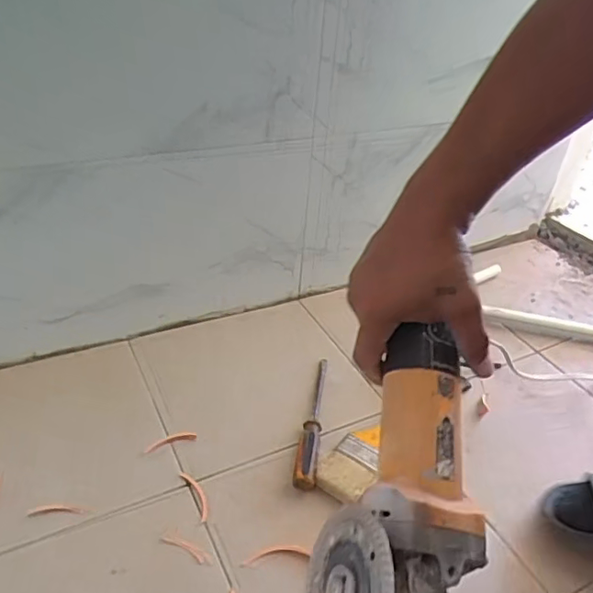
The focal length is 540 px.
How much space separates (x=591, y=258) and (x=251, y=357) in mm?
754

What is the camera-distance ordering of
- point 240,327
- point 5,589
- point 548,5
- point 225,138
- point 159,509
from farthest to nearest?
point 240,327 → point 225,138 → point 159,509 → point 5,589 → point 548,5

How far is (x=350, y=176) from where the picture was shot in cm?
85.3

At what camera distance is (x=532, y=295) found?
3.317ft

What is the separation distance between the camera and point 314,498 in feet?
2.106

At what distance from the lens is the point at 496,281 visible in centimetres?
104.3

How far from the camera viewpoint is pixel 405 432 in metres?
0.369

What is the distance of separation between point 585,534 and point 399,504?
380 mm

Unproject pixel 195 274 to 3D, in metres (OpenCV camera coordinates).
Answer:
(-0.157, -0.035, 0.840)

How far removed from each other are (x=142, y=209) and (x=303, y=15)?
0.318m

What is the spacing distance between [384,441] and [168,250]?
51.6 cm

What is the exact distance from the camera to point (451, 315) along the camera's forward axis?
0.380 m

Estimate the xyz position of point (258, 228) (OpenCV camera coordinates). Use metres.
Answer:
(-0.059, -0.106, 0.840)

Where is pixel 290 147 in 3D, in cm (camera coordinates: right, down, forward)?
(-0.9, -21.3, 77.6)

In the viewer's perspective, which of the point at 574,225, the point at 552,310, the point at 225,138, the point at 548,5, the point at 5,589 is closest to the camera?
the point at 548,5

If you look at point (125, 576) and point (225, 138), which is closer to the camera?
point (125, 576)

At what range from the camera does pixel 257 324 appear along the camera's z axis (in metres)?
0.899

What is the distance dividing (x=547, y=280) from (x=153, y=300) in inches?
29.26

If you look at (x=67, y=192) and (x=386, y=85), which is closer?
(x=67, y=192)

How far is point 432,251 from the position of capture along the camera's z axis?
377 millimetres

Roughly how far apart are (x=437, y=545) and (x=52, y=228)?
59.1 centimetres

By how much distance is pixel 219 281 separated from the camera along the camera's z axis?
2.844 feet
